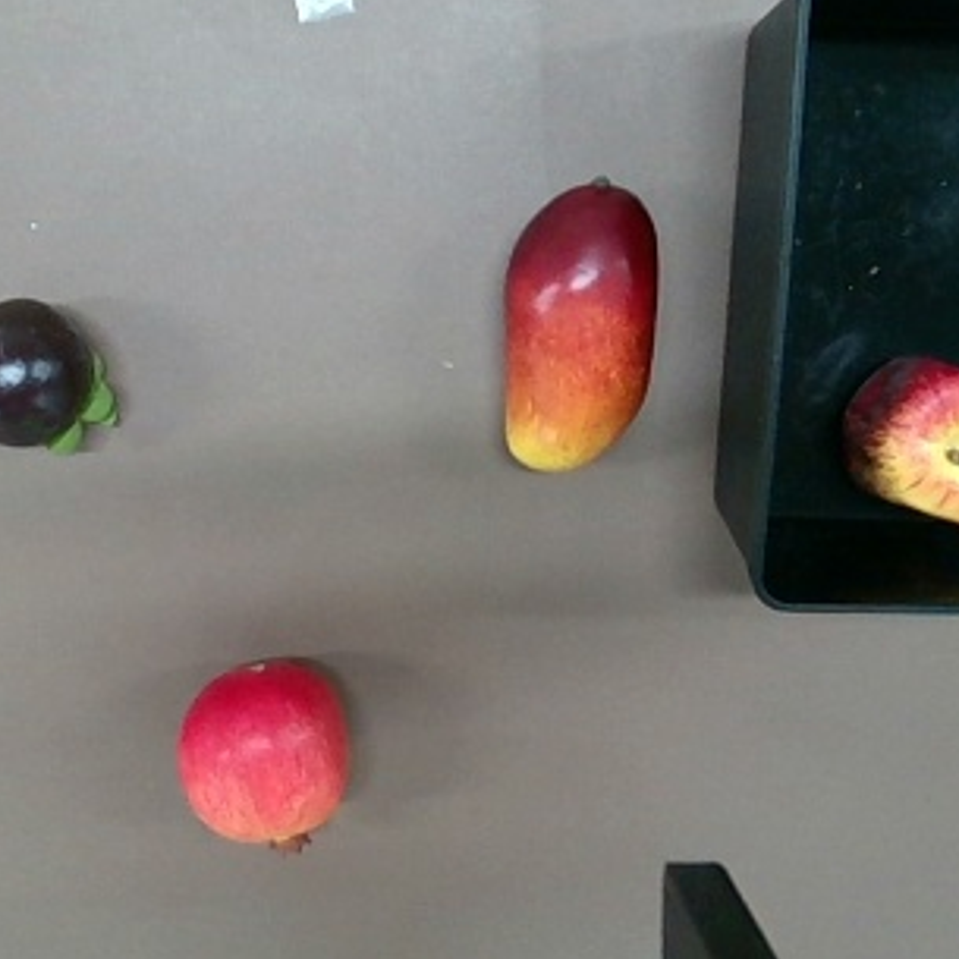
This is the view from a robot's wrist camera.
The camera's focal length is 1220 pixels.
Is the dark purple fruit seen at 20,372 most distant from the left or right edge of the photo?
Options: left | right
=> right
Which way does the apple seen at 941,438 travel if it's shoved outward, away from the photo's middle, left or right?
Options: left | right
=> right
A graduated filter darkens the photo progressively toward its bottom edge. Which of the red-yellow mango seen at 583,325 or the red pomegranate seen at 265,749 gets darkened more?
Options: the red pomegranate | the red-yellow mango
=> the red pomegranate
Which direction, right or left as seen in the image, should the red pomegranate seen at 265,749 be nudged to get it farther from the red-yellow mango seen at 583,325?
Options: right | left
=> left
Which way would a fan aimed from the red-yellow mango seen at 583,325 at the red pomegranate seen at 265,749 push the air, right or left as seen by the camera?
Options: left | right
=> left
